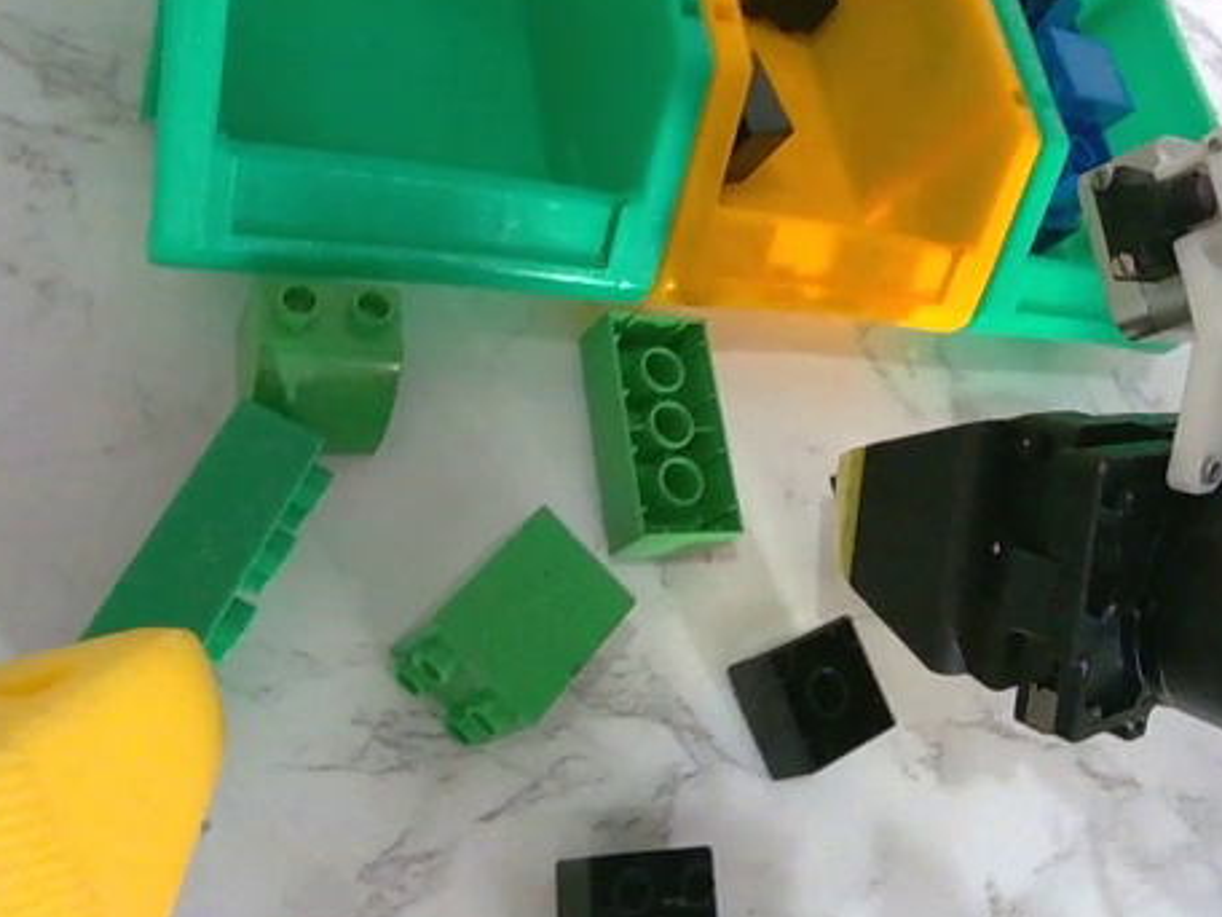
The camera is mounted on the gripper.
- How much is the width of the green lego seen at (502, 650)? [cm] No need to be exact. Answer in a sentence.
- The width across the green lego seen at (502, 650) works out to 3 cm.
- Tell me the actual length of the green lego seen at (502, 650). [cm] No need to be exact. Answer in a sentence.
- The true length of the green lego seen at (502, 650), not its pixel size, is 5 cm.
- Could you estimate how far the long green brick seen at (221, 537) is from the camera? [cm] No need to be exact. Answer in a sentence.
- The long green brick seen at (221, 537) has a depth from the camera of 20 cm.
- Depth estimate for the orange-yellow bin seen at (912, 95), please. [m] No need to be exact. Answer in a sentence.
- The depth of the orange-yellow bin seen at (912, 95) is 0.37 m.
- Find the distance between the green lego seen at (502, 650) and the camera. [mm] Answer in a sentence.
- The green lego seen at (502, 650) has a depth from the camera of 222 mm.
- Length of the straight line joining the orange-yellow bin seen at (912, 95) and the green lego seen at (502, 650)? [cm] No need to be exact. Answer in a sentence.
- A string stretched from the orange-yellow bin seen at (912, 95) to the green lego seen at (502, 650) would measure 24 cm.
